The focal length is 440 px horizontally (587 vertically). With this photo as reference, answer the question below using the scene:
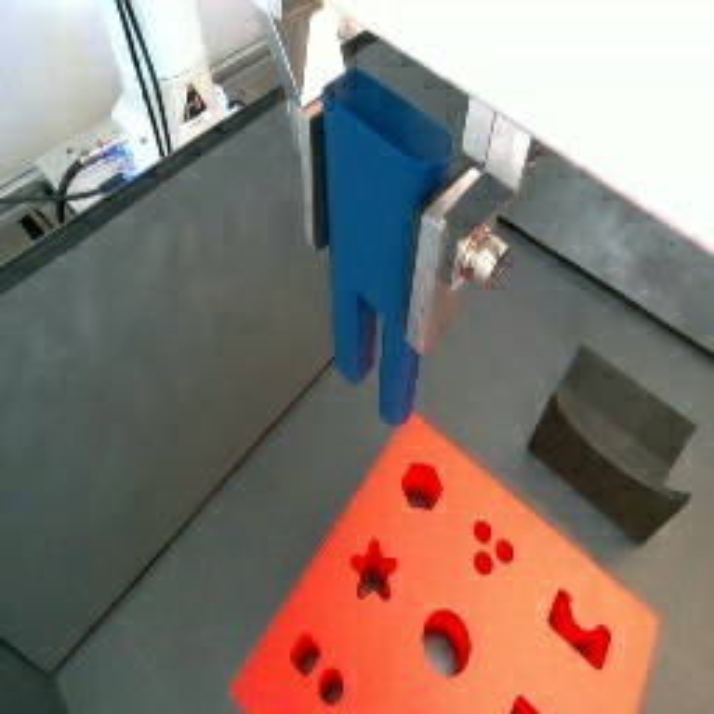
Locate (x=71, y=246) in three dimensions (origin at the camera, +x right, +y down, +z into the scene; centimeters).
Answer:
(-23.4, -7.2, 36.4)

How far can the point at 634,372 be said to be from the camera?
0.50m

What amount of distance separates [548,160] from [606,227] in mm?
103

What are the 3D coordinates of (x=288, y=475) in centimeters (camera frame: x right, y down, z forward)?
(-6.1, 8.8, 44.4)

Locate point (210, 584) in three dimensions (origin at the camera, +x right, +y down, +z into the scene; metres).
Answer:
(-0.125, 0.152, 0.393)

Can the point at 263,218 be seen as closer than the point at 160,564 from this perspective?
No

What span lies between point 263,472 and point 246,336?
0.11 meters

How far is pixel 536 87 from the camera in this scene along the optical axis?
7.0cm

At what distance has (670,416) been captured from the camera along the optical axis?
0.43 m

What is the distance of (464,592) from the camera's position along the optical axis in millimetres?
340

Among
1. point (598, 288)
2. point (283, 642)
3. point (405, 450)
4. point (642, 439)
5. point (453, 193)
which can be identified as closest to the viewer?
point (453, 193)

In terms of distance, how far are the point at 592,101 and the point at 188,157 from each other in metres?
0.41

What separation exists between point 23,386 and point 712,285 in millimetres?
704

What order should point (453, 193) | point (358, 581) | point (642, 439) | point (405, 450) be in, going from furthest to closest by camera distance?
point (642, 439), point (405, 450), point (358, 581), point (453, 193)

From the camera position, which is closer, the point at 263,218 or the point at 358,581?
the point at 358,581

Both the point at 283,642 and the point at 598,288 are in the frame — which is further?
the point at 598,288

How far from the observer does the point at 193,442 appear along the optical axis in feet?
1.37

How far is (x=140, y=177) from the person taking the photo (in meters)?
0.39

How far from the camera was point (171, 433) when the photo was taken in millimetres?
407

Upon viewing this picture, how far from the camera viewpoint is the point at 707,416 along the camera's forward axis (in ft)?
1.55

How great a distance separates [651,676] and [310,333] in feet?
1.27

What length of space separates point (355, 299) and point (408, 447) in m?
0.26

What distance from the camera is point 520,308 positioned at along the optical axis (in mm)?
549
